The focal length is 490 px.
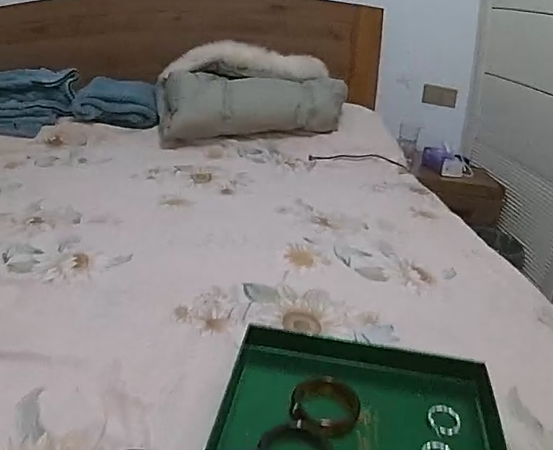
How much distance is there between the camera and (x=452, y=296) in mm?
759

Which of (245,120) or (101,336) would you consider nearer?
(101,336)

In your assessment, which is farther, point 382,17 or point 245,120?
point 382,17

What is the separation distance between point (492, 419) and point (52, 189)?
3.212ft

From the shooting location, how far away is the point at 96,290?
2.174 feet

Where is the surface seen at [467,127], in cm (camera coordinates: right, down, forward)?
(86.5, -47.1, 208.4)

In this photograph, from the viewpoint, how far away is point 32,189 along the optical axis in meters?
1.035

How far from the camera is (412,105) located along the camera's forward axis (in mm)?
2014

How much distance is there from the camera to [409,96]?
1994 millimetres

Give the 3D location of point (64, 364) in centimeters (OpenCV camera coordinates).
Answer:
(-24.3, 15.5, 50.9)

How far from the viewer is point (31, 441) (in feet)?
1.298

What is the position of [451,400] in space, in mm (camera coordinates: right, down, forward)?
(214, 195, 529)

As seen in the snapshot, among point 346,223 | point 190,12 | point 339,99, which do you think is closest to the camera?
point 346,223

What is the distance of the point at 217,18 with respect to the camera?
1694 millimetres

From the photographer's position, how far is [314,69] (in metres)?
1.516

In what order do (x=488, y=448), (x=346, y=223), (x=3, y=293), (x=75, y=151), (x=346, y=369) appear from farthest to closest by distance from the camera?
(x=75, y=151)
(x=346, y=223)
(x=3, y=293)
(x=346, y=369)
(x=488, y=448)

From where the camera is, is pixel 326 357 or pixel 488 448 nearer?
pixel 488 448

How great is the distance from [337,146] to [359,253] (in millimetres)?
638

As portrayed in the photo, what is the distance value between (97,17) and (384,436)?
1686 mm

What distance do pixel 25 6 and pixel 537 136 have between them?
1.907m

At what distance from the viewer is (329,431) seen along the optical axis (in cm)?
46.2

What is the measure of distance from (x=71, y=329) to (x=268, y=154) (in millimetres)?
880

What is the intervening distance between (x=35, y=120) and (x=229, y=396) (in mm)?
1244
